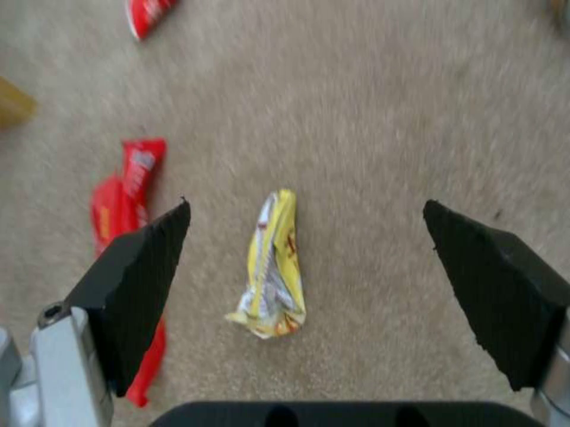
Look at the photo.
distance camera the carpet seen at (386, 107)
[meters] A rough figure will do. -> 0.24
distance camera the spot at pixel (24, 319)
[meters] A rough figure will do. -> 0.32
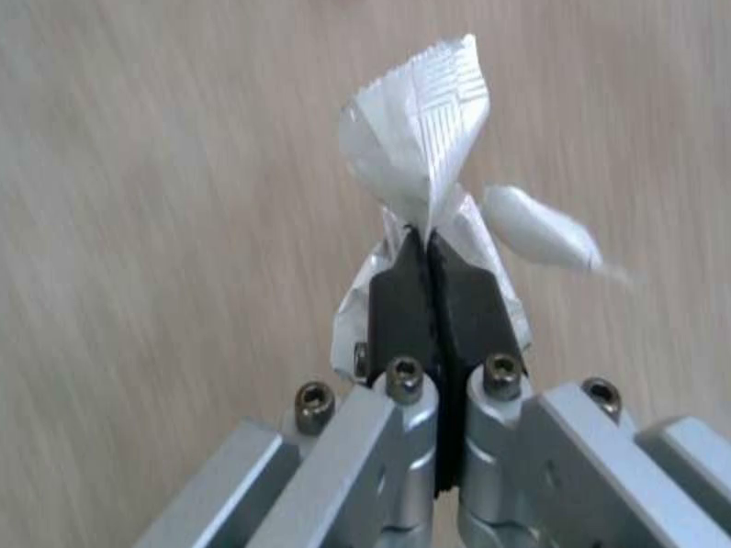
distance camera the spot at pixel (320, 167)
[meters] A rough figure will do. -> 0.30
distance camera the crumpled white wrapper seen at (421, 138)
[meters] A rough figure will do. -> 0.14
